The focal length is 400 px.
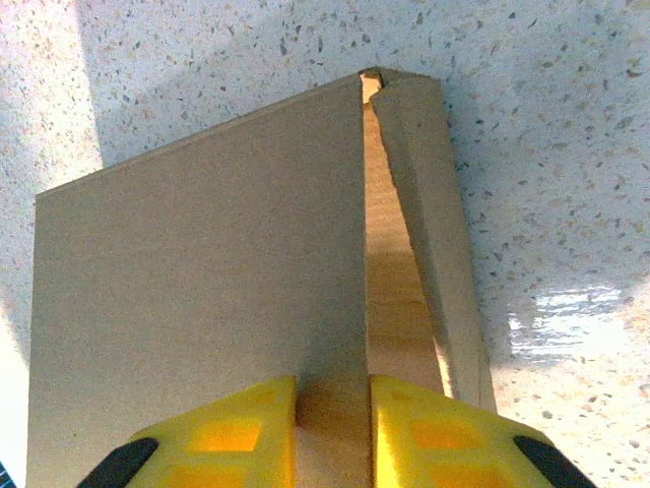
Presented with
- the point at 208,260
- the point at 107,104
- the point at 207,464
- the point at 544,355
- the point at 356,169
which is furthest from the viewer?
the point at 107,104

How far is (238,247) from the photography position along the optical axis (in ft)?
0.358

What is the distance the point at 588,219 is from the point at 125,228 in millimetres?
158

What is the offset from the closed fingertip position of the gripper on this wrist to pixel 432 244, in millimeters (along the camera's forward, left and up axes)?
(13, -27, 36)

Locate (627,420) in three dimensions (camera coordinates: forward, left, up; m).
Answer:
(0.140, -0.107, -0.061)

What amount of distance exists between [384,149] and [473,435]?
0.065 metres

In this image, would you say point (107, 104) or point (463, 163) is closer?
point (463, 163)

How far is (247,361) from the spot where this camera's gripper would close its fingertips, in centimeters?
2.6

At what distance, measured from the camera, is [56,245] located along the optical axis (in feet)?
0.592

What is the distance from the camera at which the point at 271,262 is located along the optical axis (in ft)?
0.333

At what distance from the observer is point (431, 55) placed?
0.129 m

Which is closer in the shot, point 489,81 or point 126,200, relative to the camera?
point 489,81

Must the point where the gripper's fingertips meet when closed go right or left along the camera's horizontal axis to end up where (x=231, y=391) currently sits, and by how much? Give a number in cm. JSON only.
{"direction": "left", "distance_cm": 2.7}

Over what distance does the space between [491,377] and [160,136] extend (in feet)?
0.615

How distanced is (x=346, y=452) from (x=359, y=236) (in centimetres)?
4.6

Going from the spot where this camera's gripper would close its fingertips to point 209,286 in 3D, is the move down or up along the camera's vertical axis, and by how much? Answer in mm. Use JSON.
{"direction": "up", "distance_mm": 23}

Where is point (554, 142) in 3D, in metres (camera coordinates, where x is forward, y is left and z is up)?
(0.121, -0.070, 0.032)

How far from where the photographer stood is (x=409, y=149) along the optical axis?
3.87 inches

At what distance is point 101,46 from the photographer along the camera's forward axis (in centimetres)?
19.6

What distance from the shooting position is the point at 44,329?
0.182 m

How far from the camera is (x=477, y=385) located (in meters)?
0.132

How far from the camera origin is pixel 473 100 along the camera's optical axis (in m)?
0.127

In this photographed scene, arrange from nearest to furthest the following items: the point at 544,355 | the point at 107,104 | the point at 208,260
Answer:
the point at 208,260 < the point at 544,355 < the point at 107,104

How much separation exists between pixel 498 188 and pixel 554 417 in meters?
0.093

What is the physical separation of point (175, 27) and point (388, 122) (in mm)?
129

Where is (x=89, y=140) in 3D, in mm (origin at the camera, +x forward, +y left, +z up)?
(226, 136, 62)

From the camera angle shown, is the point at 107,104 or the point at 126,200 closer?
the point at 126,200
